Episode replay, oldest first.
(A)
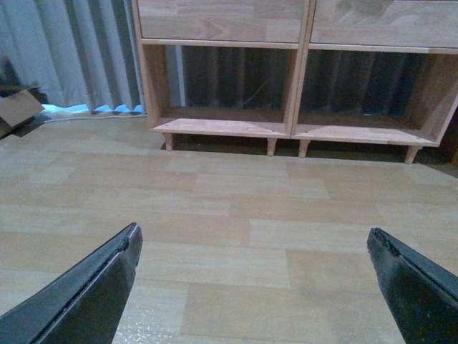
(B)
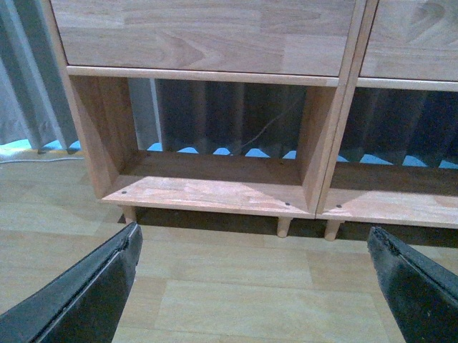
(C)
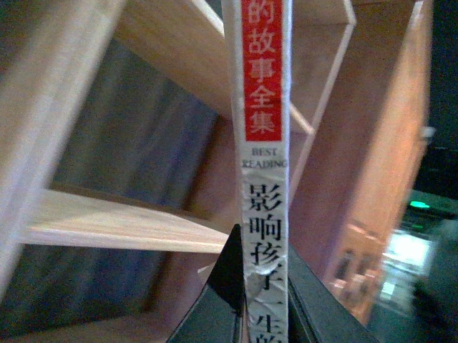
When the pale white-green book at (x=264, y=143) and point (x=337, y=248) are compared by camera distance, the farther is point (x=337, y=248).
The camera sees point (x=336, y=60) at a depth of 69.0 cm.
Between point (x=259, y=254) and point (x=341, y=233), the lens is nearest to point (x=259, y=254).
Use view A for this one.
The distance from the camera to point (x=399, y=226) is 86.9 cm.
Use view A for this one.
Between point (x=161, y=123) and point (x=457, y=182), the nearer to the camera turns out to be point (x=457, y=182).
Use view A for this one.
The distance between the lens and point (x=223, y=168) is 114.0 cm.
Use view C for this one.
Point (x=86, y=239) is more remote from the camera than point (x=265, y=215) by 26.8 cm.
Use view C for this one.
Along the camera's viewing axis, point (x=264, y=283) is 6.4 cm out.
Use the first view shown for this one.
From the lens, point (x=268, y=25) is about 100.3 cm away.
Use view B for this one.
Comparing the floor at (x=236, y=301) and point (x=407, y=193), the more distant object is point (x=407, y=193).
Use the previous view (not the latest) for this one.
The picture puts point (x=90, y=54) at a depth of 55.2 cm.
